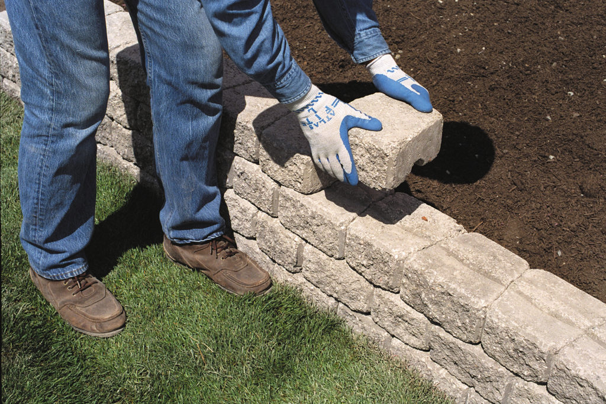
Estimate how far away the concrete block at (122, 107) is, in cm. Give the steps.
Edge pixels: (110, 80), (136, 128)
Physical span ≈ 32.5 cm
Span in pixels = √((136 - 110)² + (128 - 80)²) = 55 px
Focal length ≈ 550 px
Depth = focal length · physical span / span in pixels = 550 · 32.5 / 55 = 325.0 cm
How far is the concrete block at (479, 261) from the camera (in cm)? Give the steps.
Edge pixels: (450, 239), (516, 278)
Physical span ≈ 32.5 cm
Span in pixels = √((516 - 450)² + (278 - 239)²) = 77 px
Depth = focal length · physical span / span in pixels = 550 · 32.5 / 77 = 232.1 cm
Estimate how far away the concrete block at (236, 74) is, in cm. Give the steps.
Edge pixels: (226, 56), (226, 88)
Physical span ≈ 17.7 cm
Span in pixels = 88 - 56 = 32 px
Depth = focal length · physical span / span in pixels = 550 · 17.7 / 32 = 304.2 cm
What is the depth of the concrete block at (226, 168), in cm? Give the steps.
Edge pixels: (226, 150), (223, 188)
Physical span ≈ 20.7 cm
Span in pixels = √((226 - 223)² + (188 - 150)²) = 38 px
Depth = focal length · physical span / span in pixels = 550 · 20.7 / 38 = 299.6 cm
